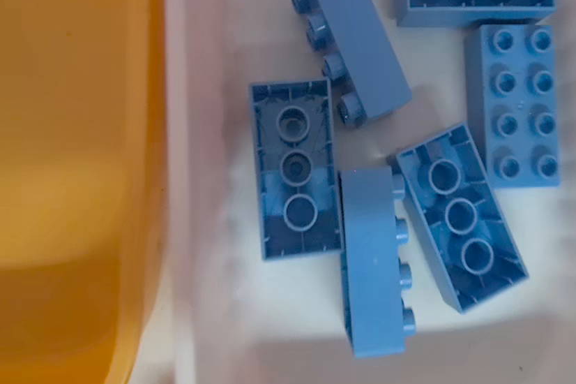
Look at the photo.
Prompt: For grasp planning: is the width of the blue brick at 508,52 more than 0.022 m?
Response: yes

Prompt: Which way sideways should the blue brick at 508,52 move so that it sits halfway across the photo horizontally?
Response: left

